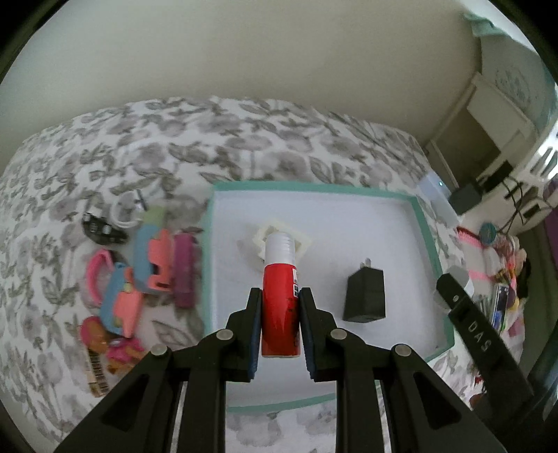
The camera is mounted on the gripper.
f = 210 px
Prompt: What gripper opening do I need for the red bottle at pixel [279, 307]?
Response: 2 centimeters

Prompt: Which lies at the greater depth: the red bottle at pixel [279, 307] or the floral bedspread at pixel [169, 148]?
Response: The floral bedspread

